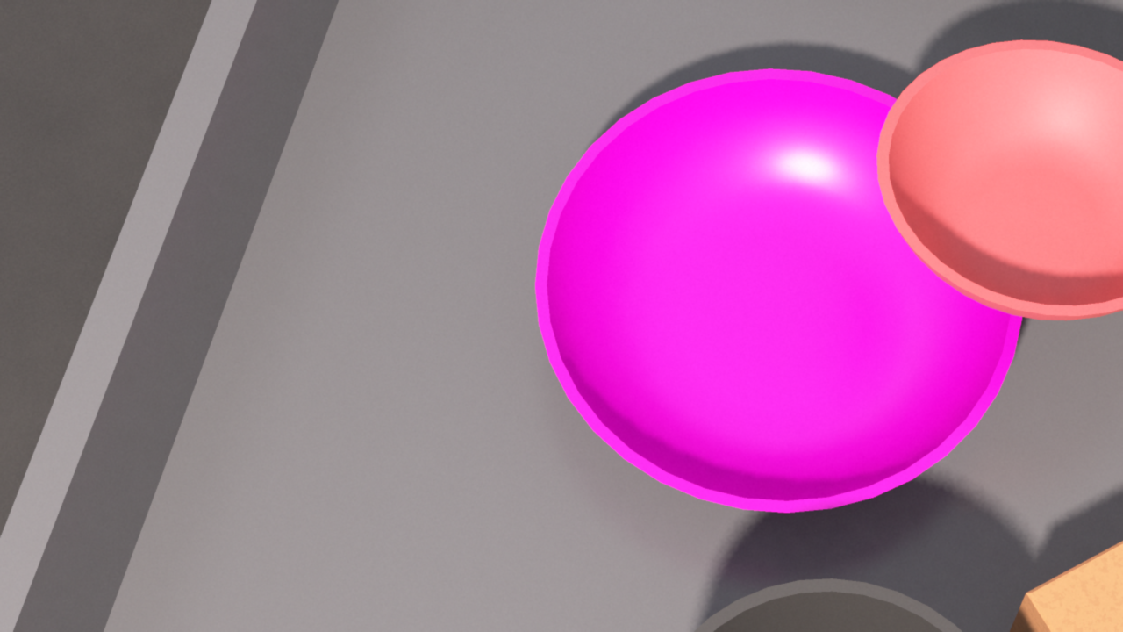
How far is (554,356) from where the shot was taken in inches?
27.27

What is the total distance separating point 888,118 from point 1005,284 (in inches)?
2.02

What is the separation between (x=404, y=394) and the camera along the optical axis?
0.720 meters

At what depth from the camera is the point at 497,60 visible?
760mm

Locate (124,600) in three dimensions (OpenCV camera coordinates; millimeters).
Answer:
(-112, 73, 698)

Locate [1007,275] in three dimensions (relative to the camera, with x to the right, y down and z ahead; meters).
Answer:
(0.113, -0.010, 0.689)

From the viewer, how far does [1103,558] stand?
0.646m

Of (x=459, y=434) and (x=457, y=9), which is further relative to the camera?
(x=457, y=9)

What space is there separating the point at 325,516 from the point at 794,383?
0.417ft

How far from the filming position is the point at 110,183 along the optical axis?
0.750 metres

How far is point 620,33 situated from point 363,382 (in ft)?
0.411

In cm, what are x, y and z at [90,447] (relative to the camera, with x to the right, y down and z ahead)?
(-11.1, 3.1, 64.4)

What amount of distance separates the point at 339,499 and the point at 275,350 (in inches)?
1.82

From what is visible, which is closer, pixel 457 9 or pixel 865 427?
pixel 865 427

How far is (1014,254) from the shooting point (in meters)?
0.692

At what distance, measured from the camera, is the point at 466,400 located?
2.358 feet

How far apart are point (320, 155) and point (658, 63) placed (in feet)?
0.319

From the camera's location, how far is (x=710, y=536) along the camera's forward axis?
2.303 feet

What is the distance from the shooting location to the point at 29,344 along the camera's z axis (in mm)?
731

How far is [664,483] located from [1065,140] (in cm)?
14.1
